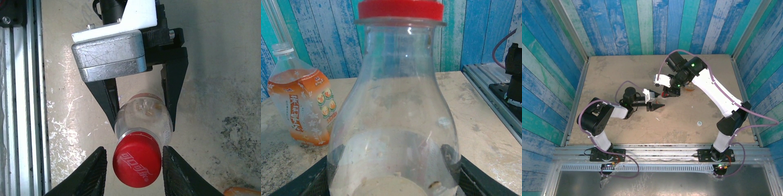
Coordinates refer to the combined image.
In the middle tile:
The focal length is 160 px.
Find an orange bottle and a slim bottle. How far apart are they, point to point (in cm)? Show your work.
Orange bottle: pixel (302, 106), depth ≈ 27.7 cm
Slim bottle: pixel (395, 106), depth ≈ 6.9 cm
Offset in the image plane ≈ 15.9 cm
Depth offset = 27.7 − 6.9 = 20.8 cm
Straight-line distance = √(offset in the image plane² + depth offset²) = √(15.9² + 20.8²) = 26.2 cm
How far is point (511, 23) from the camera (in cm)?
56.4
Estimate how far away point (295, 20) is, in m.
0.636
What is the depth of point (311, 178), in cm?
6.3
